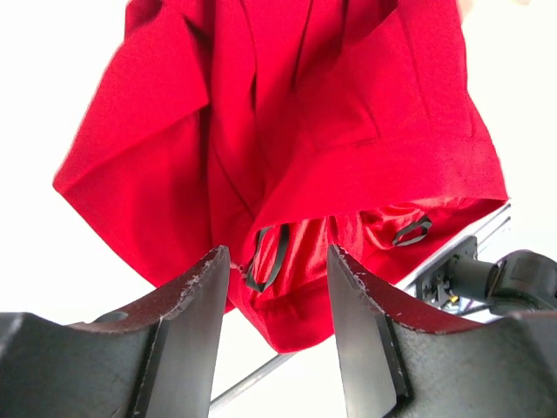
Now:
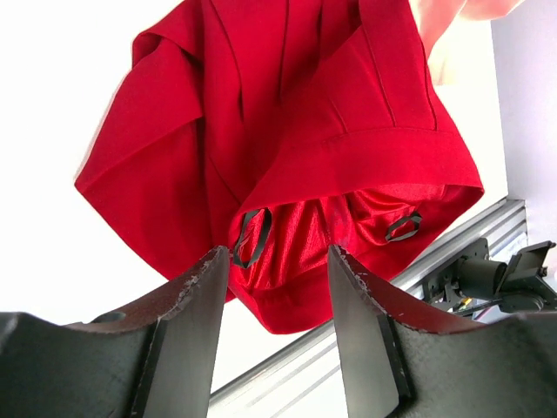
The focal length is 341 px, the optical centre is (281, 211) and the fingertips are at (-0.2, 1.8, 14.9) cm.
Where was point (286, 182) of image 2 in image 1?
[309, 193]
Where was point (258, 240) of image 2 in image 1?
[275, 259]
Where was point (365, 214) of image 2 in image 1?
[376, 219]
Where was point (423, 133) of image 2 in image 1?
[460, 141]
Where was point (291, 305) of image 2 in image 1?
[297, 318]
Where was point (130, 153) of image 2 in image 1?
[123, 147]
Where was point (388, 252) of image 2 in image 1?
[392, 257]
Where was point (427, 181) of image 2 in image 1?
[460, 195]
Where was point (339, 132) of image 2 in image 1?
[371, 136]
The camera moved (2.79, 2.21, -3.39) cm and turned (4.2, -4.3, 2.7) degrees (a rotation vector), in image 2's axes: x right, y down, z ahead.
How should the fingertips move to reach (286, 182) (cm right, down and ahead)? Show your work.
In image 1: (309, 193)
Lens distortion: small
With the camera's turn undone = (309, 193) rotated by (-4.2, 4.3, -2.7) degrees = (335, 216)
Disparity in x = 335 - 286 = 49 px
Pixels from centre = 335 - 281 = 54 px
Depth = (focal length × move right - pixels from centre × move ahead) / disparity = (341 × 2.79 - 54 × (-3.39)) / 49 = (951.39 - (-183.06)) / 49 = 1134.45 / 49 = 23.2 cm
Right of the camera = (x - centre x) × depth / focal length = (286 - 281) × 23.2 / 341 = 0.3 cm
Down from the camera = (y - centre y) × depth / focal length = (182 - 211) × 23.2 / 341 = -2.0 cm
Offset = (right, down, depth) - fingertips = (0.3, -2.0, 23.2) - (-0.2, 1.8, 14.9) = (0.5, -3.8, 8.3) cm
Between the fingers? no
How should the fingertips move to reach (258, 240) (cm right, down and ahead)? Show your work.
In image 1: (275, 259)
Lens distortion: small
With the camera's turn undone = (275, 259) rotated by (-4.2, 4.3, -2.7) degrees = (304, 285)
Disparity in x = 304 - 258 = 46 px
Pixels from centre = 304 - 281 = 23 px
Depth = (focal length × move right - pixels from centre × move ahead) / disparity = (341 × 2.79 - 23 × (-3.39)) / 46 = (951.39 - (-77.97)) / 46 = 1029.36 / 46 = 22.4 cm
Right of the camera = (x - centre x) × depth / focal length = (258 - 281) × 22.4 / 341 = -1.5 cm
Down from the camera = (y - centre y) × depth / focal length = (240 - 211) × 22.4 / 341 = 1.9 cm
Offset = (right, down, depth) - fingertips = (-1.5, 1.9, 22.4) - (-0.2, 1.8, 14.9) = (-1.3, 0.1, 7.5) cm
Between the fingers? no
